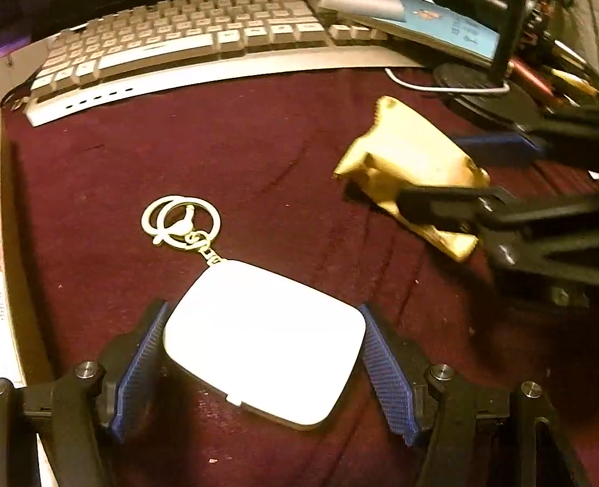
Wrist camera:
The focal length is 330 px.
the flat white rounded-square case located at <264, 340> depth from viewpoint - 0.10 m
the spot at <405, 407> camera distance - 0.07 m
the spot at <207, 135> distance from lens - 0.20 m
